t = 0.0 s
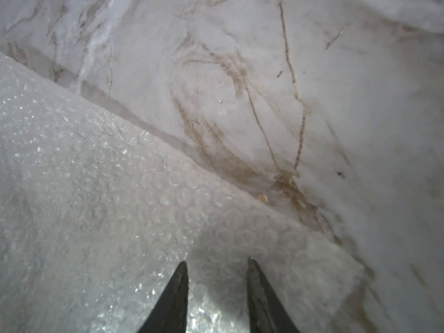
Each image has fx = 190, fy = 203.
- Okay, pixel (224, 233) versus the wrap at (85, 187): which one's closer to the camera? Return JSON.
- {"estimate": "pixel (224, 233)"}
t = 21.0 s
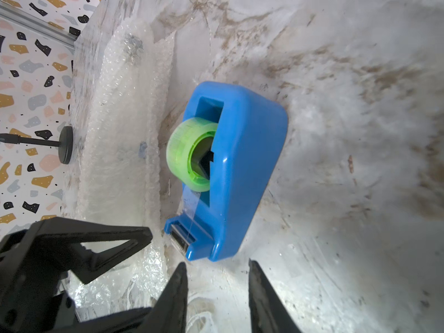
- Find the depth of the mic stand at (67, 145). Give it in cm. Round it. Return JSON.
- {"estimate_cm": 55}
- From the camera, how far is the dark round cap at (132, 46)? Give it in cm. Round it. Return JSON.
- {"estimate_cm": 21}
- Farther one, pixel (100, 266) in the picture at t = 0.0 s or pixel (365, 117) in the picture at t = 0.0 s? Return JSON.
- {"estimate": "pixel (100, 266) in the picture at t = 0.0 s"}
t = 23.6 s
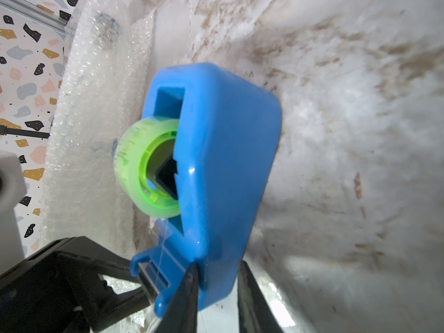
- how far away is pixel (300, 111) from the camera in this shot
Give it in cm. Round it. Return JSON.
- {"estimate_cm": 9}
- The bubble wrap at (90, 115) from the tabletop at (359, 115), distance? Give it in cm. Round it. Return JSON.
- {"estimate_cm": 21}
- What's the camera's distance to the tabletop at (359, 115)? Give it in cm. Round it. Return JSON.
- {"estimate_cm": 8}
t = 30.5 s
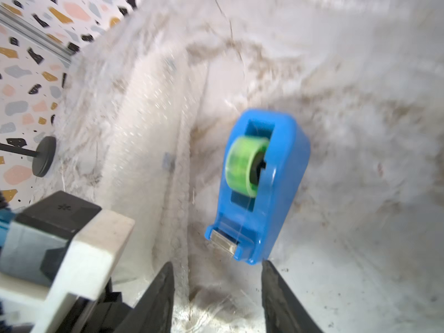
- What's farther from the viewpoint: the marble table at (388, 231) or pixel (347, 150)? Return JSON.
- {"estimate": "pixel (347, 150)"}
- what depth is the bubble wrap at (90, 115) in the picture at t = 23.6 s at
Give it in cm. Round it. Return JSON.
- {"estimate_cm": 18}
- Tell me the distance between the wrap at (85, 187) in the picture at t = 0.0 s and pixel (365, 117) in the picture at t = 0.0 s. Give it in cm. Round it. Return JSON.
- {"estimate_cm": 18}
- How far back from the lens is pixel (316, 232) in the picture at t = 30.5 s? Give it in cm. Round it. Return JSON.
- {"estimate_cm": 15}
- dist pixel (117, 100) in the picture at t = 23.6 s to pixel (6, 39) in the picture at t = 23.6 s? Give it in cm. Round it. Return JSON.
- {"estimate_cm": 71}
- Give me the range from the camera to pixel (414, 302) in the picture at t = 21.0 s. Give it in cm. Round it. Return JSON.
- {"estimate_cm": 9}
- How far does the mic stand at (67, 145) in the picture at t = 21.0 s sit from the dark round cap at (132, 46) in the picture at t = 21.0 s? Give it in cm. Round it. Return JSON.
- {"estimate_cm": 50}
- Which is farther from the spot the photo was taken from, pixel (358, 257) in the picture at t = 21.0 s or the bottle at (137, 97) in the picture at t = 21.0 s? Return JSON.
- {"estimate": "bottle at (137, 97) in the picture at t = 21.0 s"}
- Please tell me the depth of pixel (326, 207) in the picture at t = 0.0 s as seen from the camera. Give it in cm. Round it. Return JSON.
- {"estimate_cm": 9}
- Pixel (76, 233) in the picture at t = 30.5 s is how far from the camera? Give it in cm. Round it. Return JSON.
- {"estimate_cm": 8}
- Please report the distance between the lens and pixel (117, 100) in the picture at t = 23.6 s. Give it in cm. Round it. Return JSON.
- {"estimate_cm": 19}
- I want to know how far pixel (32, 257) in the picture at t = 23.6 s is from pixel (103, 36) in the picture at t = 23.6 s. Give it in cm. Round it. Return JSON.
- {"estimate_cm": 19}
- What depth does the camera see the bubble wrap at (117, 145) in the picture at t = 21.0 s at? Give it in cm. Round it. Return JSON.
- {"estimate_cm": 21}
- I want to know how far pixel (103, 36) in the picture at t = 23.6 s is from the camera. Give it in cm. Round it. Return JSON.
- {"estimate_cm": 18}
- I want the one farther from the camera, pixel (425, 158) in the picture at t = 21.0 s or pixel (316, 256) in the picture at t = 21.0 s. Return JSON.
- {"estimate": "pixel (316, 256) in the picture at t = 21.0 s"}
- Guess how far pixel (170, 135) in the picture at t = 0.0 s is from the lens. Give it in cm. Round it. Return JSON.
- {"estimate_cm": 12}
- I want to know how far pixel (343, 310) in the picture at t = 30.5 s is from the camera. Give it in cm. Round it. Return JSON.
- {"estimate_cm": 14}
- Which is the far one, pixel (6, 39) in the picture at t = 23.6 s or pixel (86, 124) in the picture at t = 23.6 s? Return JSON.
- {"estimate": "pixel (6, 39) in the picture at t = 23.6 s"}
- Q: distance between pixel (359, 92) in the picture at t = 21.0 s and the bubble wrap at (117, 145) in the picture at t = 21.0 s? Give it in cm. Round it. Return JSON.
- {"estimate_cm": 22}
